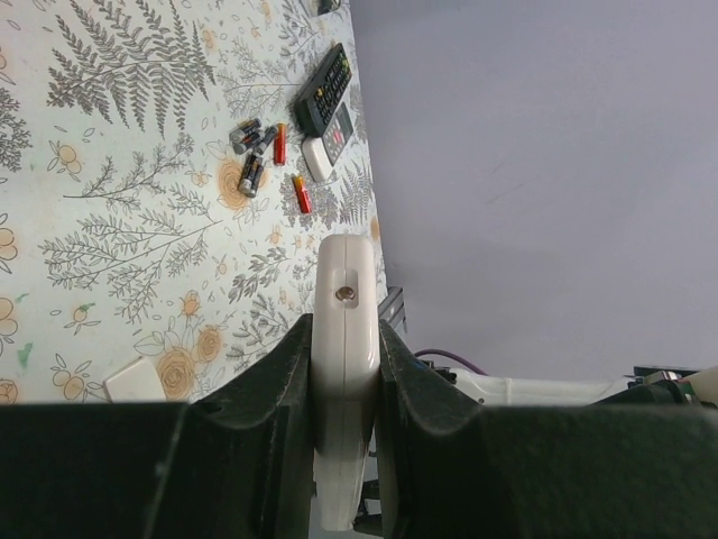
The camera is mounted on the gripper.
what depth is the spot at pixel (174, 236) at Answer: 12.8 inches
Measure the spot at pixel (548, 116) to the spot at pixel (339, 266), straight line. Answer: 25.8 inches
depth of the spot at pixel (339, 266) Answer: 4.6 inches
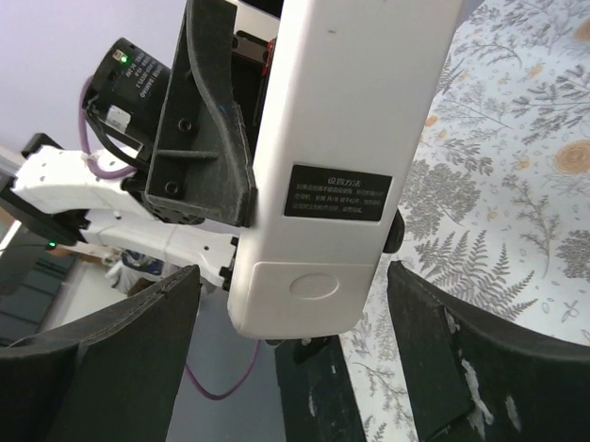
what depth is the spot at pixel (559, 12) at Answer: 18.6 inches
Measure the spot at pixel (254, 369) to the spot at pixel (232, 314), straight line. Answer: 20.2 inches
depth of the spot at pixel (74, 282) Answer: 94.9 inches
